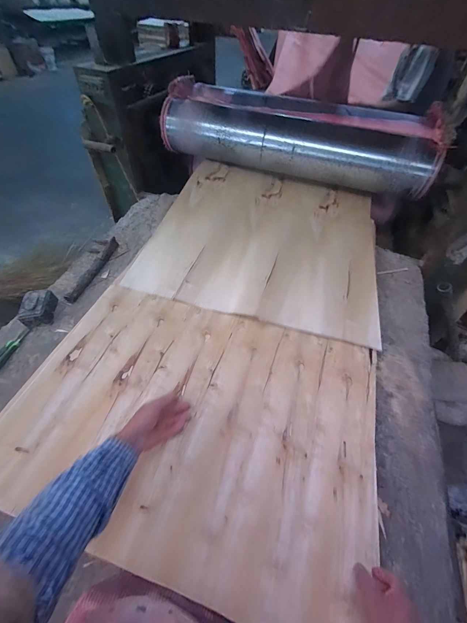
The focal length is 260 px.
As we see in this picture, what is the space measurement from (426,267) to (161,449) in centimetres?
113.6

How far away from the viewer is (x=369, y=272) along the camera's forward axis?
2.938 ft

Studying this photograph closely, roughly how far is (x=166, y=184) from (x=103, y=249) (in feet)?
2.02

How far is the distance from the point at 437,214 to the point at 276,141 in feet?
2.36

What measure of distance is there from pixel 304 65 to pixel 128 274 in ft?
7.70

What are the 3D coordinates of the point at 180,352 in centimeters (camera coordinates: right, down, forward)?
(-14.6, 11.2, 72.3)

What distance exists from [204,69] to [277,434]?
1953mm

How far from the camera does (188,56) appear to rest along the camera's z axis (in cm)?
139.3

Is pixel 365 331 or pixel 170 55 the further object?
pixel 170 55

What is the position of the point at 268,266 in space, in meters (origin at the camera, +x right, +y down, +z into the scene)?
(0.123, -0.159, 0.919)

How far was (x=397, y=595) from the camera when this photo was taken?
1.344 feet

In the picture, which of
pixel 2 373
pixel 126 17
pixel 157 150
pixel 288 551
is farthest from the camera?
pixel 157 150

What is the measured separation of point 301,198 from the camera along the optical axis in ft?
3.79

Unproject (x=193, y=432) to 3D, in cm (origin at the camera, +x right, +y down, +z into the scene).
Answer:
(-9.1, 27.6, 60.0)

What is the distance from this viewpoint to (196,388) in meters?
0.66

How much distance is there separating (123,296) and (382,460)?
831 millimetres

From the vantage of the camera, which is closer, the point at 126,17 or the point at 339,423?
the point at 339,423

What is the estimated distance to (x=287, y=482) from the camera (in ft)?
1.80

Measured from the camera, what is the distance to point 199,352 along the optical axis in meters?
0.73

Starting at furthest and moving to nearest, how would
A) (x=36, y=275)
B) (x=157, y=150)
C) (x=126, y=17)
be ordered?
(x=36, y=275) > (x=157, y=150) > (x=126, y=17)

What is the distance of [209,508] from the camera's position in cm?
52.2

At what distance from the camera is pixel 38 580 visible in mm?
310

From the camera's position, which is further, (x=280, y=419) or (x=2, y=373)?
(x=2, y=373)
